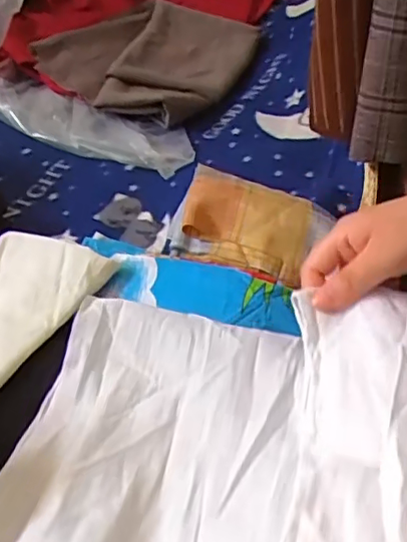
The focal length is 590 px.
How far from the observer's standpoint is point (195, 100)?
0.81m

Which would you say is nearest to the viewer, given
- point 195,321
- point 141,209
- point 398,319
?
point 398,319

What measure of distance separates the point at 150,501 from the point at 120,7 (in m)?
0.82

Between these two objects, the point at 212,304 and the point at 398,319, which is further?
the point at 212,304

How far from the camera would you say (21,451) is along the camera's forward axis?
41.1 centimetres

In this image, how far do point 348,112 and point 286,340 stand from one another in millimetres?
285

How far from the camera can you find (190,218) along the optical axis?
56.6 centimetres

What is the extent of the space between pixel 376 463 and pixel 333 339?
0.09 meters

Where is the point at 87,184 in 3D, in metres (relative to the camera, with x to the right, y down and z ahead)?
(-0.136, -0.102, 0.696)

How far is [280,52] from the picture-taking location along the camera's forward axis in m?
0.89

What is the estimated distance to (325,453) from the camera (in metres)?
0.32

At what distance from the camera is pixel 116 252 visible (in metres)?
0.58

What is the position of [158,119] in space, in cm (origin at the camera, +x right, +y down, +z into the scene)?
(-5.8, -19.7, 76.2)

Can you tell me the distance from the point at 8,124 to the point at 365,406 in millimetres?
609

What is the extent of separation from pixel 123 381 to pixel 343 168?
381 millimetres

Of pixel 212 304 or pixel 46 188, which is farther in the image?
pixel 46 188

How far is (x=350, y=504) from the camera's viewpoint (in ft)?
0.94

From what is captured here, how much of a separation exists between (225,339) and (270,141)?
0.37m

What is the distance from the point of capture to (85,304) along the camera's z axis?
1.572 ft

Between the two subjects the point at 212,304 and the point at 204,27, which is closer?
the point at 212,304

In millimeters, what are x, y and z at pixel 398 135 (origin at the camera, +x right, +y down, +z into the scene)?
(200, -139, 596)

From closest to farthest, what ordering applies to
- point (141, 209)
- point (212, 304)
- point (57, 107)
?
point (212, 304)
point (141, 209)
point (57, 107)

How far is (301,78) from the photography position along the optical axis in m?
0.81
